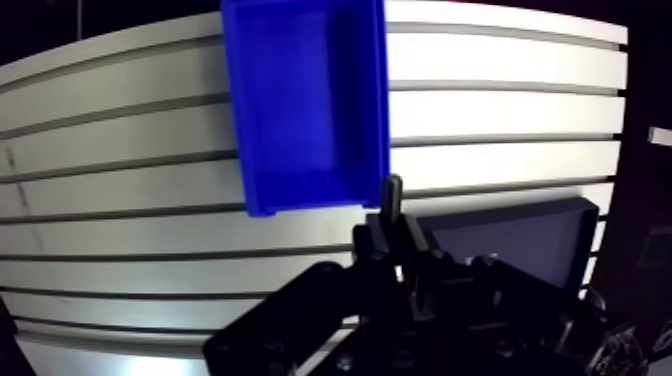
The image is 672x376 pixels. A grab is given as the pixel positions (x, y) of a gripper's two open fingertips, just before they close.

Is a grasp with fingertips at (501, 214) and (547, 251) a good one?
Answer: No

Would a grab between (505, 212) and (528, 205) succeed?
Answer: No

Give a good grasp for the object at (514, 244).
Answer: [[509, 266], [519, 195]]

